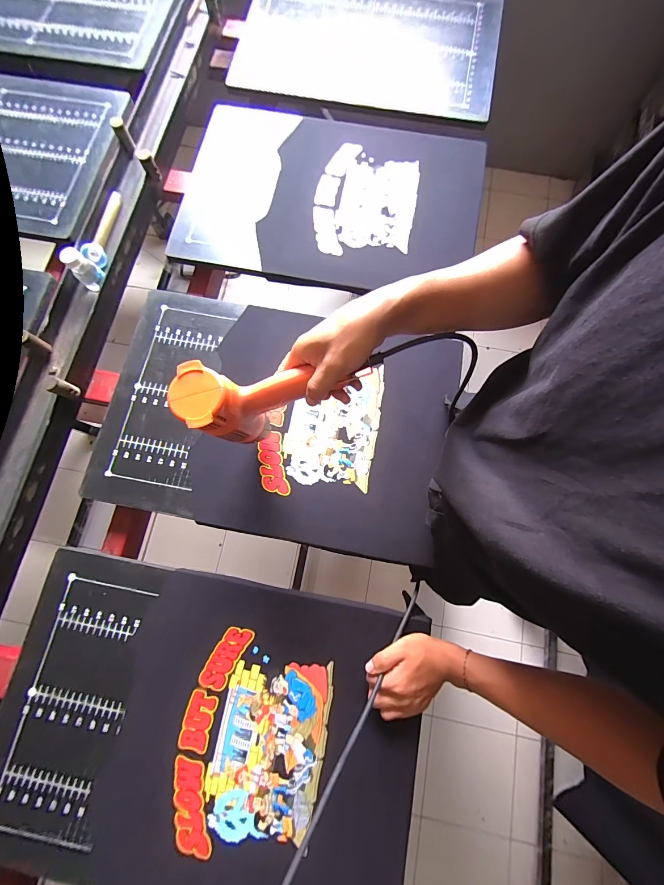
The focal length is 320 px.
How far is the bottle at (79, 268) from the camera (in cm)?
57.4
